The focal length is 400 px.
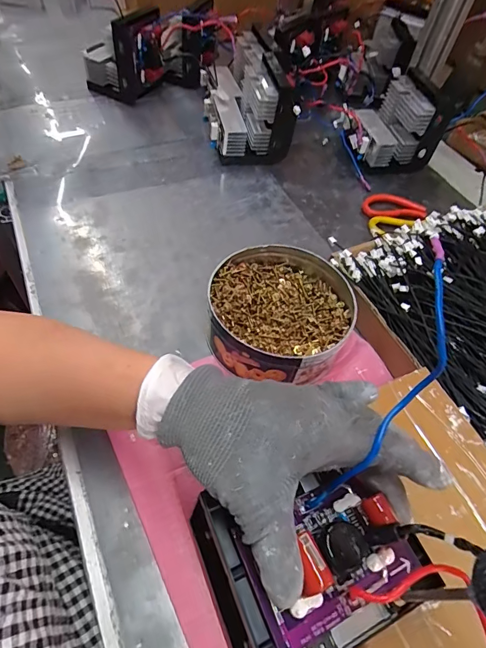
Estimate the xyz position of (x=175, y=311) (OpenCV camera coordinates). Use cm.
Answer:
(-7.7, -1.5, 45.1)

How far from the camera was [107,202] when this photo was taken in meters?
0.543

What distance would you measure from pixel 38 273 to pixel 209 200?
0.246m

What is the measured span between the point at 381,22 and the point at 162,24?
454mm

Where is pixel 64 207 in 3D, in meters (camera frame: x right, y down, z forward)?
(-0.236, -0.154, 0.524)

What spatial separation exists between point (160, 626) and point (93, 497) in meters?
0.107

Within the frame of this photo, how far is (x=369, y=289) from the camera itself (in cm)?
44.3

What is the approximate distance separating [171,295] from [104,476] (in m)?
0.208

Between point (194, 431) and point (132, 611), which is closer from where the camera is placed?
point (194, 431)

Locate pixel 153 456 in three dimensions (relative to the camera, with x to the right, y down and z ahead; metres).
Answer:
(-0.079, 0.116, 0.348)

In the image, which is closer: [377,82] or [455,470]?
[455,470]

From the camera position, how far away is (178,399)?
8.56 inches

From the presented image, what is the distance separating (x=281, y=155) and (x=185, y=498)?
0.514 metres

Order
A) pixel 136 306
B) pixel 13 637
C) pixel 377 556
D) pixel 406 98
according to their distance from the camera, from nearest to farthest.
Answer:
pixel 13 637, pixel 377 556, pixel 136 306, pixel 406 98

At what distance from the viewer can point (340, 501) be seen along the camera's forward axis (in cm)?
25.0

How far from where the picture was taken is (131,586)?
29.6cm

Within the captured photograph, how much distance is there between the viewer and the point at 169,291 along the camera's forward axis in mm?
464

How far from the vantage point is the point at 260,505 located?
0.665 ft

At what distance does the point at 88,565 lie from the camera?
0.302 metres

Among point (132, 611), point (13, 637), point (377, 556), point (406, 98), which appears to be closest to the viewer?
point (13, 637)

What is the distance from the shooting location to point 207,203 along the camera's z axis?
56.2cm

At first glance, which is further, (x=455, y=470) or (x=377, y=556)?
(x=455, y=470)

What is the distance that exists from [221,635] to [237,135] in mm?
581
